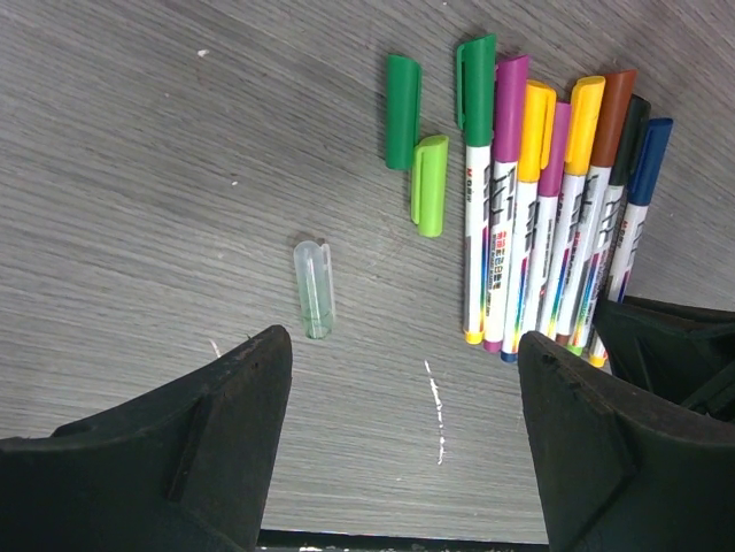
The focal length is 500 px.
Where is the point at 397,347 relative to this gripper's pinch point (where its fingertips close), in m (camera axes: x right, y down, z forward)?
(0.005, 0.017, 0.098)

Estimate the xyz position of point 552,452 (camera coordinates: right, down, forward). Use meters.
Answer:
(0.042, 0.040, 0.107)

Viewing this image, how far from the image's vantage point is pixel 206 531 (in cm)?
9.0

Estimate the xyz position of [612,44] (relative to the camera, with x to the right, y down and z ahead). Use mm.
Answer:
(106, -100, 205)

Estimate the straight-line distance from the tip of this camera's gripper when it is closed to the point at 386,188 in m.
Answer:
0.082

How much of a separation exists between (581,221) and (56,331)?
0.760 ft

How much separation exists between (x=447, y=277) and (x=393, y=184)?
2.17 inches

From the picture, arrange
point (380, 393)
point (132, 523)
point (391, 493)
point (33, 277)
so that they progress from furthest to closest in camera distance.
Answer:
point (391, 493), point (380, 393), point (33, 277), point (132, 523)

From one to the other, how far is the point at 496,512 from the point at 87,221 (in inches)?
11.82

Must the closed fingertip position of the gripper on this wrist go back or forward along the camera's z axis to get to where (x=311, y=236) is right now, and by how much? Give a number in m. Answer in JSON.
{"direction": "forward", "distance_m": 0.062}

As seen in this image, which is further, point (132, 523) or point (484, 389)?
point (484, 389)

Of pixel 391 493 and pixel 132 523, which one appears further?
pixel 391 493

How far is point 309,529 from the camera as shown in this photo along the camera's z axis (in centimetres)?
29.0

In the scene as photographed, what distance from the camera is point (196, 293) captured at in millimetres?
209

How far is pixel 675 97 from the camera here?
0.224 m

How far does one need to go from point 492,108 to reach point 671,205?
13.1cm

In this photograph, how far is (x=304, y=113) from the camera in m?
0.188

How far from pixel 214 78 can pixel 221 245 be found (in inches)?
2.44

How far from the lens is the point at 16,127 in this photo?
16.9 cm

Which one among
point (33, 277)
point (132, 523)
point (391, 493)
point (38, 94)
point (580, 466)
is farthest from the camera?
point (391, 493)

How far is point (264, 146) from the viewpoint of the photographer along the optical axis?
190 millimetres

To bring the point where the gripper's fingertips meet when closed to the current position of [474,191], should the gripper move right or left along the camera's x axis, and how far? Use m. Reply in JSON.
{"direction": "right", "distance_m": 0.035}

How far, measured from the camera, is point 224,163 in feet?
0.620

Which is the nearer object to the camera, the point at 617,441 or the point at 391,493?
the point at 617,441

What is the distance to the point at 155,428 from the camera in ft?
0.250

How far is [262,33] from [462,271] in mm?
132

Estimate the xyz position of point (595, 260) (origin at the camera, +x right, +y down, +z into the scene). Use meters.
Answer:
(0.116, -0.008, 0.244)
